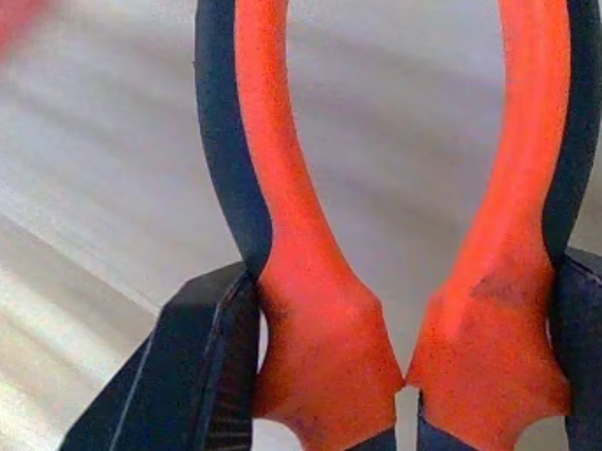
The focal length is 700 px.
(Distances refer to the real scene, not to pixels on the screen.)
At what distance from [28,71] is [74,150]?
0.035 metres

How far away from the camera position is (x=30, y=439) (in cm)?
16.8

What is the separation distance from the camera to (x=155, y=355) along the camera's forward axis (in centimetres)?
7.2

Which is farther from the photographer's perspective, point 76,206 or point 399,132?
point 76,206

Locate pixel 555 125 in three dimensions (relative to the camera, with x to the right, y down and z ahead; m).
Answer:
(0.032, -0.012, 0.085)

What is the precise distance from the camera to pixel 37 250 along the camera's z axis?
184 millimetres

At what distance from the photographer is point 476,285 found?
8.5 cm

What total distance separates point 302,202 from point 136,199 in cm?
9.3

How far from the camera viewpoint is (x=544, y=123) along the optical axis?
0.085 m

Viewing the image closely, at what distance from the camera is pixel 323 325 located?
8.6 cm

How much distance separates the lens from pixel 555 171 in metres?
0.085

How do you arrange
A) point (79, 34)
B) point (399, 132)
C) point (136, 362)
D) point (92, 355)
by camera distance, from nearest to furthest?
1. point (136, 362)
2. point (399, 132)
3. point (92, 355)
4. point (79, 34)

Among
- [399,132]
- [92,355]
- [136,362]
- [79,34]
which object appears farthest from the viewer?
[79,34]

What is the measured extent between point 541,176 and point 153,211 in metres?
0.106

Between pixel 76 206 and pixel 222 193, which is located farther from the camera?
pixel 76 206

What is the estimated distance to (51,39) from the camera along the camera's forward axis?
203mm

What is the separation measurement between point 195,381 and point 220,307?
0.039ft

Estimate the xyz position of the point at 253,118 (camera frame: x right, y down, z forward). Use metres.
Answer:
(-0.006, -0.014, 0.089)

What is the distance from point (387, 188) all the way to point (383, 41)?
1.35 inches

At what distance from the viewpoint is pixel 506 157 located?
87mm

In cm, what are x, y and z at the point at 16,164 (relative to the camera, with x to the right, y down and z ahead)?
(-7.9, -1.7, 19.6)

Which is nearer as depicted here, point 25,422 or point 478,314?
point 478,314
